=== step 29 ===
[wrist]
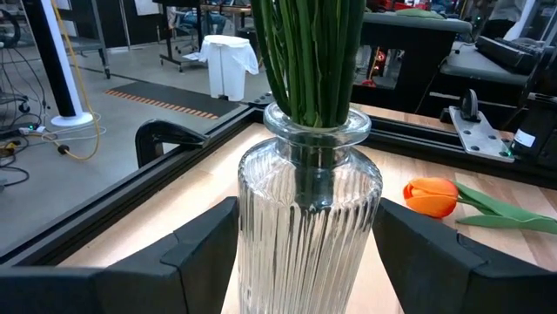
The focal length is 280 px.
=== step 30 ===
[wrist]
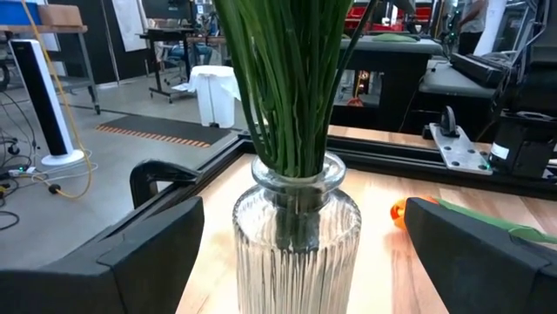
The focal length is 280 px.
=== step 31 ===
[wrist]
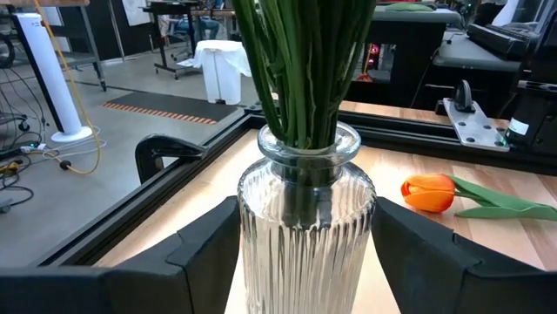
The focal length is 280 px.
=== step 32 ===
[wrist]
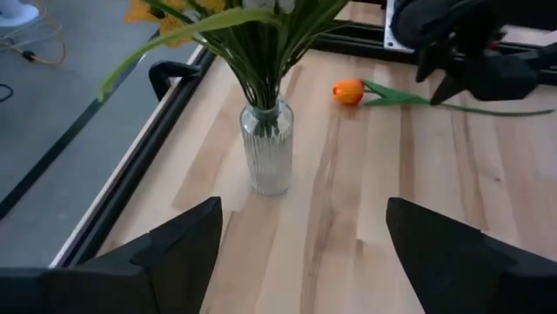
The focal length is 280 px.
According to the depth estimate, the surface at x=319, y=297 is 28.0cm from the camera.
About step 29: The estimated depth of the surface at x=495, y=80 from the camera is 55.4cm.
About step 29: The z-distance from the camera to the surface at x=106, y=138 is 212.6cm.
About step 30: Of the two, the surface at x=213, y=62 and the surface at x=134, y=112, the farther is the surface at x=213, y=62.
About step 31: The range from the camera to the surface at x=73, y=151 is 212.8cm.
